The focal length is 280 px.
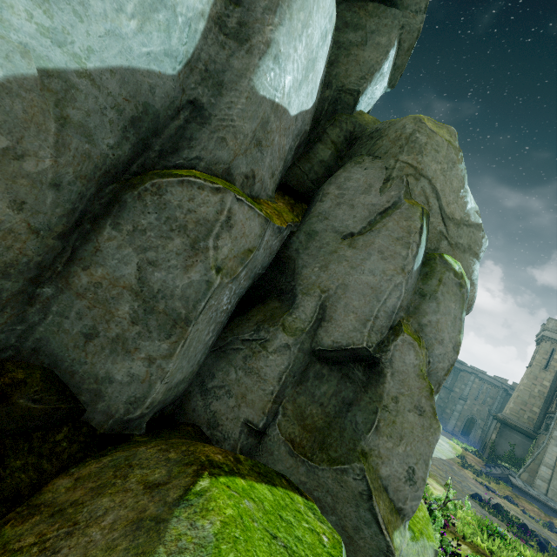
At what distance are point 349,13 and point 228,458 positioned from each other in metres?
9.95

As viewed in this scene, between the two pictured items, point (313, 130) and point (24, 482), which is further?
point (313, 130)

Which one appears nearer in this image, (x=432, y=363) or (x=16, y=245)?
(x=16, y=245)

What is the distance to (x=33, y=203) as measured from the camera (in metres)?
2.72

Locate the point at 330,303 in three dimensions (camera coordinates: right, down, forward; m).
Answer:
(0.91, 0.44, 4.92)

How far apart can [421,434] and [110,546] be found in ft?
13.1

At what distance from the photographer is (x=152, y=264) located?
3.52 meters

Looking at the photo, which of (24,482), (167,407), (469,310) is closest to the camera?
(24,482)

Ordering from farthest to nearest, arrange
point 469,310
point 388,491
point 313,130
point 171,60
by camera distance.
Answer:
point 313,130 → point 469,310 → point 388,491 → point 171,60

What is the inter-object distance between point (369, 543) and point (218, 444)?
246cm

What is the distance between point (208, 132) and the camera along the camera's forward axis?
4.05m

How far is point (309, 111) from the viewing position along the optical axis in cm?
671

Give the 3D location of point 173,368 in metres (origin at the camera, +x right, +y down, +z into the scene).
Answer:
(-1.39, 1.19, 3.68)

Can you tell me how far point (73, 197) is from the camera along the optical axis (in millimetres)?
3025

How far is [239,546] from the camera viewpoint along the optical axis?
1913 mm

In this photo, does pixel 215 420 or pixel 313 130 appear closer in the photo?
pixel 215 420

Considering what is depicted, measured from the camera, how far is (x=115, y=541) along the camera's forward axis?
6.73ft

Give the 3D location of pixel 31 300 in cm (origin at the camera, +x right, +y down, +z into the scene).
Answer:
(-284, 26, 321)

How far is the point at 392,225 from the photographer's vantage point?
17.1 ft

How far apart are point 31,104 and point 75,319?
2.23m

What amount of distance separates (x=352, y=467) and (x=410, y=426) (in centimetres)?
108

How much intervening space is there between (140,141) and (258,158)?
2051mm

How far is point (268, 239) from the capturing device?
16.1ft
